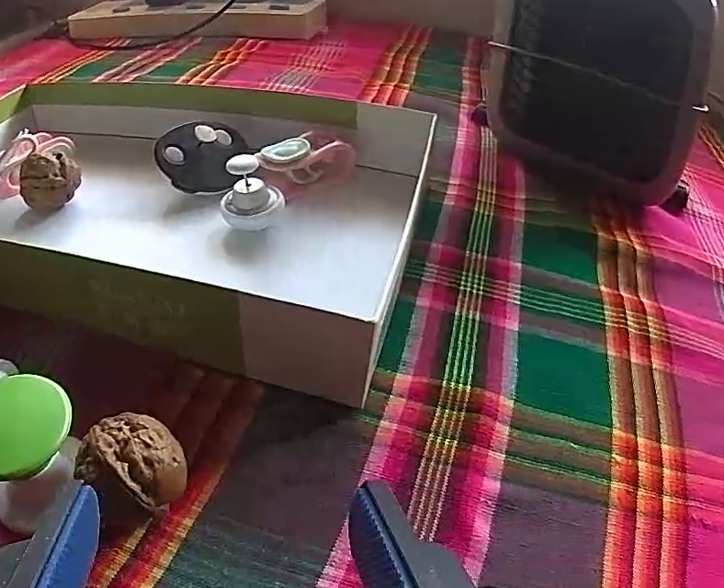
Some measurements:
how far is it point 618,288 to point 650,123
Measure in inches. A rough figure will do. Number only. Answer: 4
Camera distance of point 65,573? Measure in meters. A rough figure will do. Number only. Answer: 0.08
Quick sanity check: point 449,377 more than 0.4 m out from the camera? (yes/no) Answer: no
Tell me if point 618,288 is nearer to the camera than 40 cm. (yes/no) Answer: yes
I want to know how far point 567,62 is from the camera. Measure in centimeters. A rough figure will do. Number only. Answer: 26
